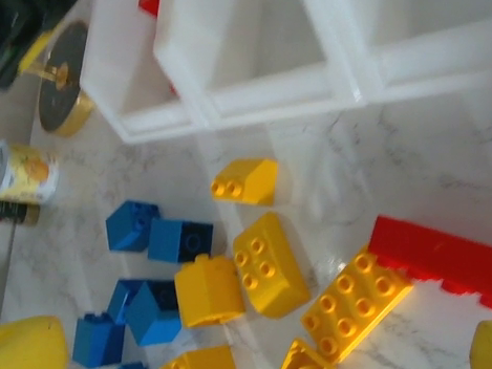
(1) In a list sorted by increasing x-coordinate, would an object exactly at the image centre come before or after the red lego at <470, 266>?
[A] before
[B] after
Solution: A
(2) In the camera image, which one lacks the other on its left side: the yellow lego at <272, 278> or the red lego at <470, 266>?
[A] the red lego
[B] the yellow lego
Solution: B
